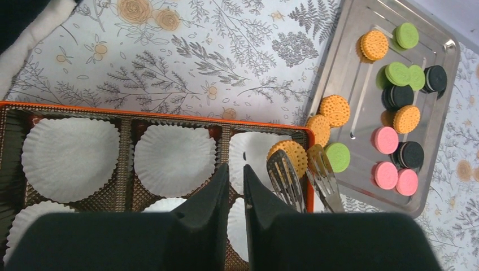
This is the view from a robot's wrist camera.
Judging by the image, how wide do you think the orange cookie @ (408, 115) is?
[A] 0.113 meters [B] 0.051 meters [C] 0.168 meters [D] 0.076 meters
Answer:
B
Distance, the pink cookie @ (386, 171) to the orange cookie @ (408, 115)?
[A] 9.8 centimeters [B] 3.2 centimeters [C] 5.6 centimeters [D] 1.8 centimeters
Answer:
A
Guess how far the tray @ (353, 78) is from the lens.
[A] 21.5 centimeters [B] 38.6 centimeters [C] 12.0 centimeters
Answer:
B
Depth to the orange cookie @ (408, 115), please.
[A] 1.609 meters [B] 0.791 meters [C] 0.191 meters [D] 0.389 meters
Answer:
D
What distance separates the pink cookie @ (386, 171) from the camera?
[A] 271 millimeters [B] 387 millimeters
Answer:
B
